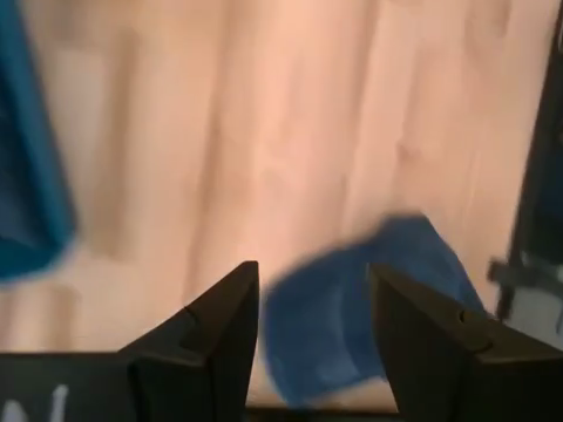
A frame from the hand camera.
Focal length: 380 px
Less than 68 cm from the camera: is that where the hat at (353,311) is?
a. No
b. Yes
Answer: b
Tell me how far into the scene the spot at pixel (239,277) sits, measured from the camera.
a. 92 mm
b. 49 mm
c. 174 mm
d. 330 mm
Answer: a
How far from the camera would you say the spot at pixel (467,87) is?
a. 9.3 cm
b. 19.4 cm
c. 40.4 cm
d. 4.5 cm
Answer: c
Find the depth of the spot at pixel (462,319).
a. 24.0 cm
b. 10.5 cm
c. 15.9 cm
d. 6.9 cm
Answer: d
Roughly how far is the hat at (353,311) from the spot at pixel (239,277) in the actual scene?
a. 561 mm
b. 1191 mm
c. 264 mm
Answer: c
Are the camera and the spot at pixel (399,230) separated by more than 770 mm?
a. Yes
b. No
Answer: b
